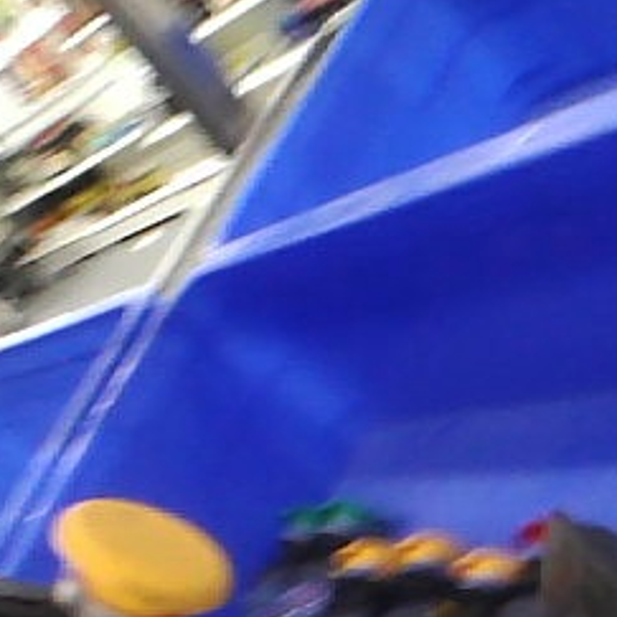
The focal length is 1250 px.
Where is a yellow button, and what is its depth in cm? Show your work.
Position in the image: (143, 559)
Opposite edges: (58, 519), (221, 601)
Size in pixels = sqrt((221 - 58)**2 + (601 - 519)**2) = 182 px
Physical size ~ 3.7 cm
Distance = focal length * physical size / size in pixels = 1250 * 3.7 / 182 = 25.4 cm
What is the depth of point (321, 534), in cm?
70.4
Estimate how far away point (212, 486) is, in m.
0.745
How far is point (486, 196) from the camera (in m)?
0.569
